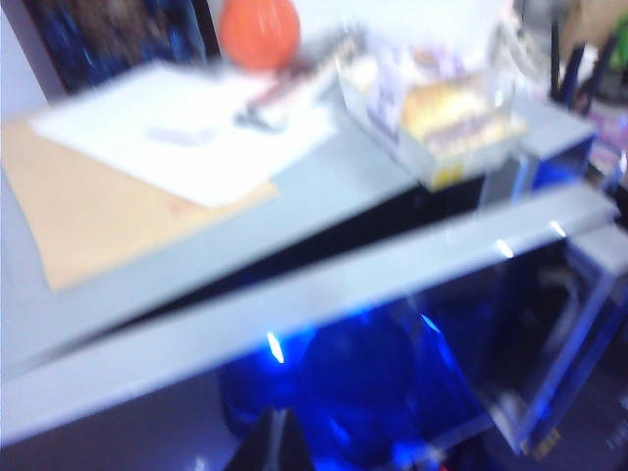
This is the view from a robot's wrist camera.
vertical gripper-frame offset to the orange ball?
You need 4.7 cm up.

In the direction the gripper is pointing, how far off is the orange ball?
36.8 cm.

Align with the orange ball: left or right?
That's left.

